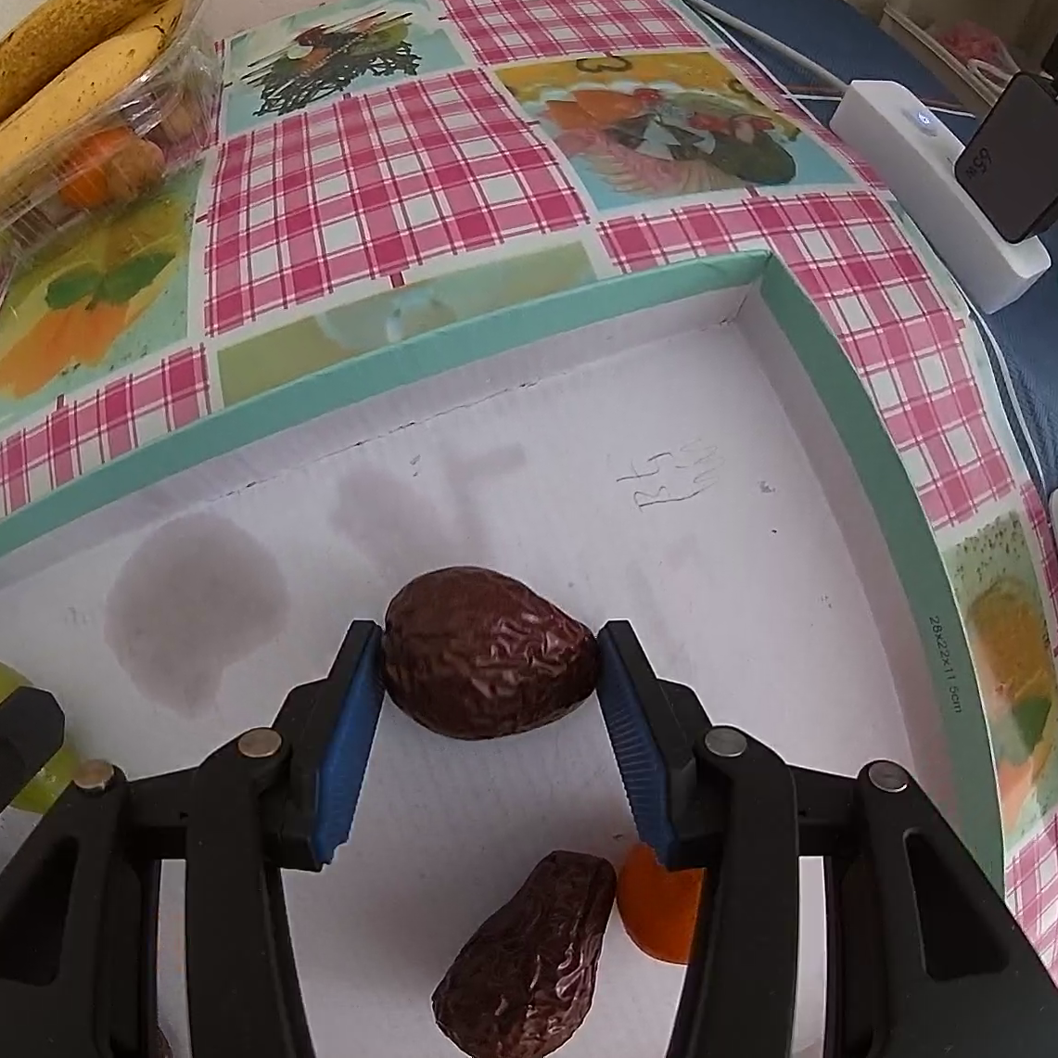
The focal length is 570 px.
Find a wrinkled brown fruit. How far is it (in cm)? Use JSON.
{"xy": [485, 657], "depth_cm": 10.5}
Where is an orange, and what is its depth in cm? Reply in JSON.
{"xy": [655, 900], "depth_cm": 8.9}
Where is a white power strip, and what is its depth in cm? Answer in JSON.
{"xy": [892, 131], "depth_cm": 15.8}
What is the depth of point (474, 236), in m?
0.161
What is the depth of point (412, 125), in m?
0.188
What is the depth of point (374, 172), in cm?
17.5
